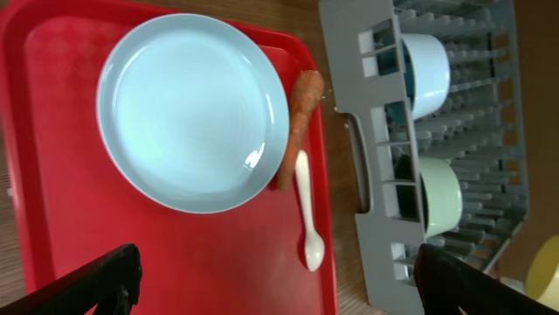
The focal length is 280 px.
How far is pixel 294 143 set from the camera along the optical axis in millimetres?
324

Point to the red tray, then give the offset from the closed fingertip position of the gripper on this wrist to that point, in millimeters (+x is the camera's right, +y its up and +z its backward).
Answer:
(52, 175), offset (-171, 21, -117)

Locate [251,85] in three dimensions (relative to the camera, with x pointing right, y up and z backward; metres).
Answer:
(-0.031, 0.080, -0.313)

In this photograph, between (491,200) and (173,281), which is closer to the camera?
(173,281)

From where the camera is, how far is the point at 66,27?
21.8 centimetres

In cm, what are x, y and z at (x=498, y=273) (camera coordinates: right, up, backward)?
(57.3, -30.2, -73.6)

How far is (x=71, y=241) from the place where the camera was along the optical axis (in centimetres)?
21.8

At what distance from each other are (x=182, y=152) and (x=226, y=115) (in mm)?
61

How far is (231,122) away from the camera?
299 millimetres

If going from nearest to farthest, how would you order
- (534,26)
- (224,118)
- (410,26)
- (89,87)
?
1. (89,87)
2. (224,118)
3. (410,26)
4. (534,26)

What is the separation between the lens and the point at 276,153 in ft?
1.035

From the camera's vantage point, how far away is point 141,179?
0.784 feet

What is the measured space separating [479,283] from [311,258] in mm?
308

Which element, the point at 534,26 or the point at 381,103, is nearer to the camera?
the point at 381,103

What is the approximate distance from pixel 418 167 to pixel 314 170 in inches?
4.95

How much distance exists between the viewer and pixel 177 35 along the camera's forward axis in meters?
0.265

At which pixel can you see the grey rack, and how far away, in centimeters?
[349, 70], 37.6 centimeters

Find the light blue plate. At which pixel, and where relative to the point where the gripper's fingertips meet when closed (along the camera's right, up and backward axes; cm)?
(189,110), offset (-8.6, 7.9, -17.7)

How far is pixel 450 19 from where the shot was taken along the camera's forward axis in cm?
49.2

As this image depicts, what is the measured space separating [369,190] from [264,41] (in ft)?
0.786
